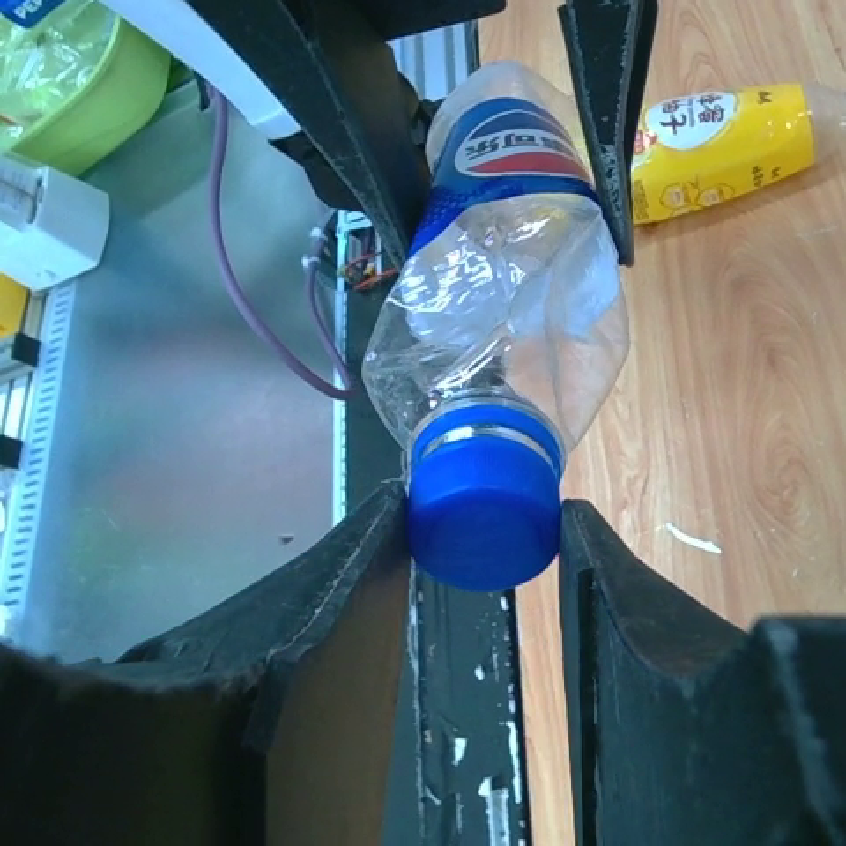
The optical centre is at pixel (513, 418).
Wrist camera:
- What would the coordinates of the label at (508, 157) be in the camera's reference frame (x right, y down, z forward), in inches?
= -0.1, -2.9, 8.4
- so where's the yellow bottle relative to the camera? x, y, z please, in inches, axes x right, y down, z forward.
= 4.7, -6.3, 17.1
